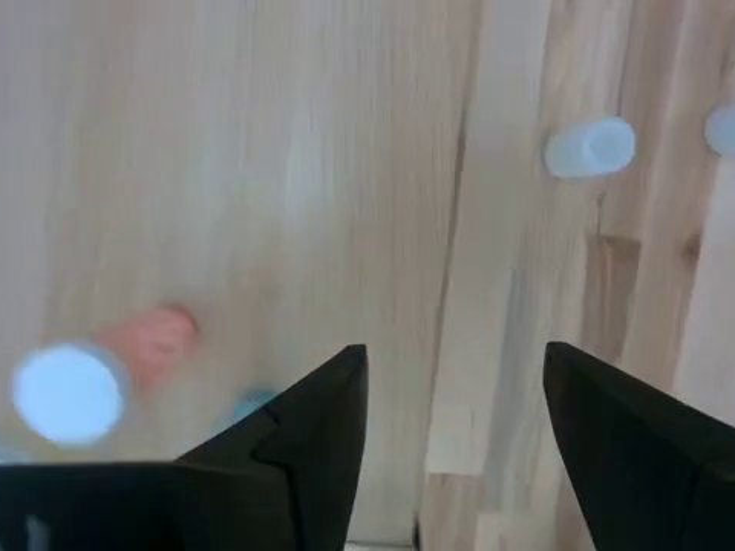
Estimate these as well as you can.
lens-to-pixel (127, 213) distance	18.7 centimeters.
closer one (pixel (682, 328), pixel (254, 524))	Pixel (254, 524).
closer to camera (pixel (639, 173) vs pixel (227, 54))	Pixel (227, 54).
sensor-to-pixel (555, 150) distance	30.6 centimeters.
